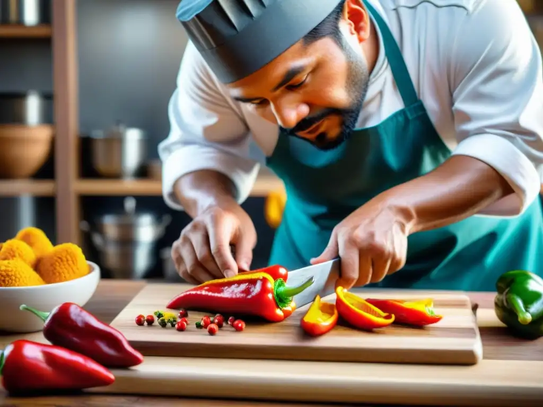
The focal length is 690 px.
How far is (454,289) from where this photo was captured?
5.01ft

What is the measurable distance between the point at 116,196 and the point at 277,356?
85.1 inches

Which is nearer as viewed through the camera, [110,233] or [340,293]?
[340,293]

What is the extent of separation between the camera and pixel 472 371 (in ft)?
2.99

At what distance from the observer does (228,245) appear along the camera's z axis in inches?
49.5

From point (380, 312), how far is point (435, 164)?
0.52 meters

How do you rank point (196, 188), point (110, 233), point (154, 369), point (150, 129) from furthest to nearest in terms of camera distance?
point (150, 129)
point (110, 233)
point (196, 188)
point (154, 369)

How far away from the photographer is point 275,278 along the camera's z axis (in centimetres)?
111

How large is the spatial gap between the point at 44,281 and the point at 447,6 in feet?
2.92

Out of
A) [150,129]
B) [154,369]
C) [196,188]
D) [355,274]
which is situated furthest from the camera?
[150,129]

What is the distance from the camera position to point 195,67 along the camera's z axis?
1.50m

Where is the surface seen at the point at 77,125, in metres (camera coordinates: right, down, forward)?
(-0.81, -0.33, 2.87)

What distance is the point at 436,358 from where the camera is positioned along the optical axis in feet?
3.08

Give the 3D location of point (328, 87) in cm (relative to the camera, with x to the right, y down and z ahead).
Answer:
(10, -20, 121)

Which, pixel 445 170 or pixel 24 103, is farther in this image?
pixel 24 103

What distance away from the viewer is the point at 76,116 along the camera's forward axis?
8.80ft

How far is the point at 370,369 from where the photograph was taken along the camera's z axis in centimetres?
92

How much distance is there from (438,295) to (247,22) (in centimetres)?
57

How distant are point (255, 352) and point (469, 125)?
2.03 ft

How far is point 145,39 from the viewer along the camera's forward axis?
2.88 m

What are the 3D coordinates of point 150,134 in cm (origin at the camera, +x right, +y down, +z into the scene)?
(-51, -29, 291)

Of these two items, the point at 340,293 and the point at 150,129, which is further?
the point at 150,129

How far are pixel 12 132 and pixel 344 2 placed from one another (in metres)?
1.66
